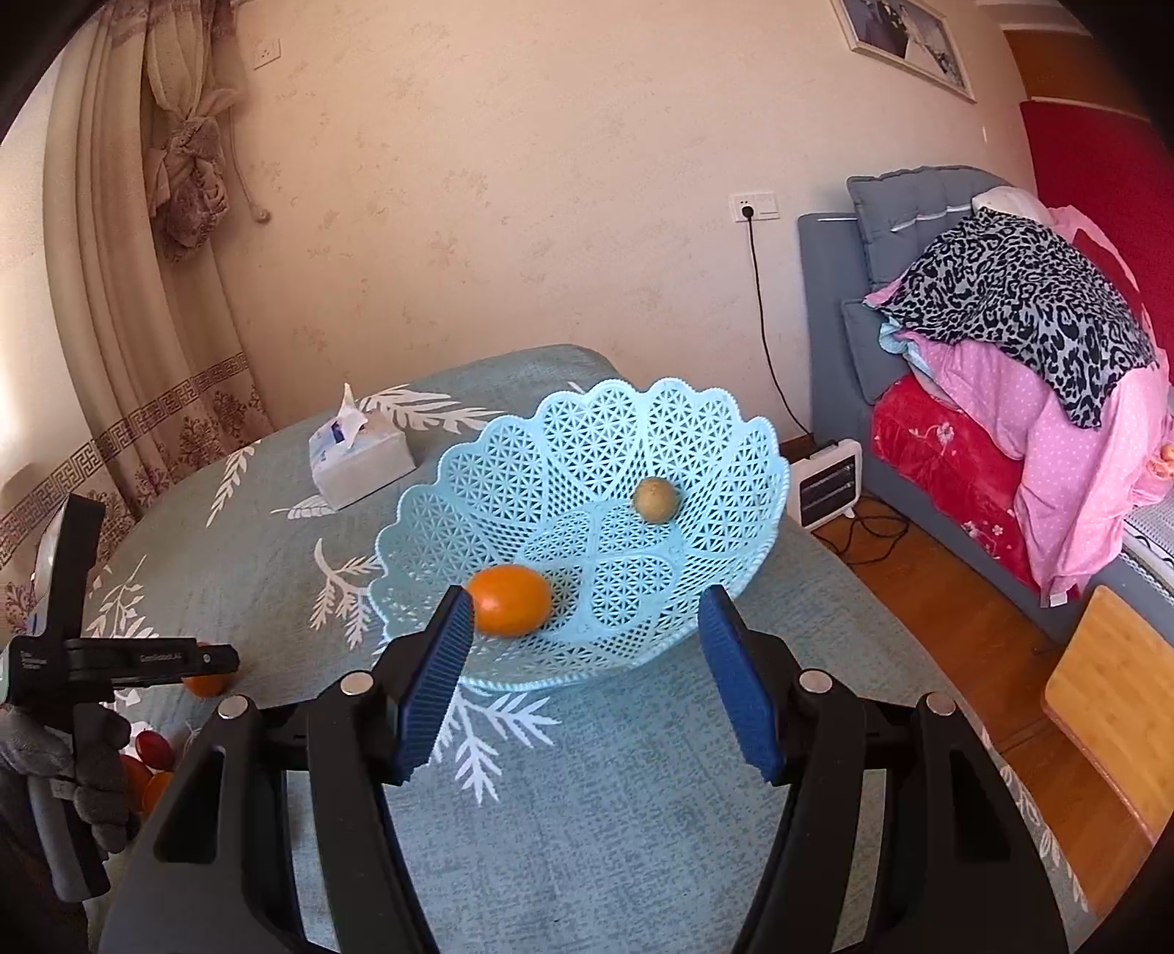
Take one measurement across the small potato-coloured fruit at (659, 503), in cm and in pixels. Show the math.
Actual size ≈ 2.6 cm
Endpoints: (639, 483), (672, 516)
Size in the image = √((672 − 639)² + (516 − 483)²) = 47 px
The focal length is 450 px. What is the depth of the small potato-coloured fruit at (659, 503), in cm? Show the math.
Distance = focal length × actual size / size in the image = 450 × 2.6 / 47 = 24.9 cm
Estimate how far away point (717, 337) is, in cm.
130.0
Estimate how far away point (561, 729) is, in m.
0.174
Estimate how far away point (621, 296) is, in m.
1.183
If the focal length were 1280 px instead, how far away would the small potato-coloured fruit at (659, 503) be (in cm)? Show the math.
Distance = focal length × actual size / size in the image = 1280 × 2.6 / 47 = 70.8 cm
